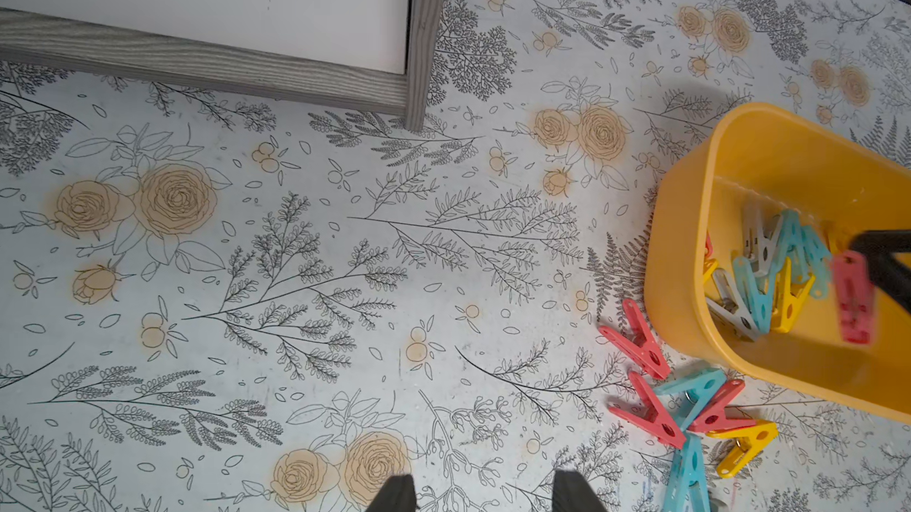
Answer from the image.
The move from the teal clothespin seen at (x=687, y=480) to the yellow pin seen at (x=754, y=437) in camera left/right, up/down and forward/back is 2 inches right, 1 inch up and 1 inch forward.
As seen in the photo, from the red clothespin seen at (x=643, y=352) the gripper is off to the left.
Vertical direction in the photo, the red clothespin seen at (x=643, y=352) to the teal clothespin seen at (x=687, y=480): down.
